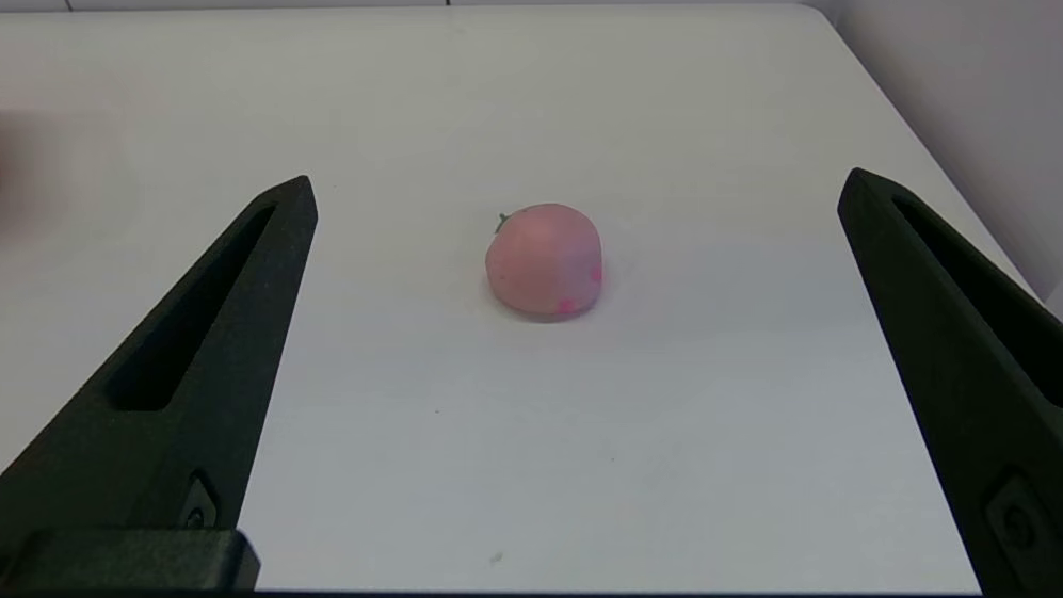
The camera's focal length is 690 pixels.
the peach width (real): 59mm
